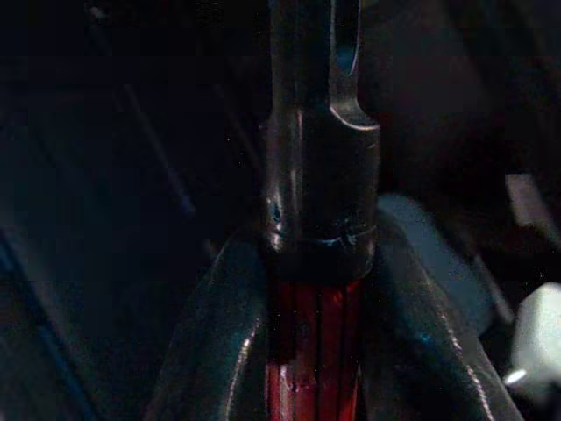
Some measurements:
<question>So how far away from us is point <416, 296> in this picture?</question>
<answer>2.4 inches</answer>
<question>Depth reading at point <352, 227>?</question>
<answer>2.5 inches</answer>
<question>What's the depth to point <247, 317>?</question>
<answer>2.4 inches</answer>
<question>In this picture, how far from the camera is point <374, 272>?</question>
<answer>2.7 inches</answer>
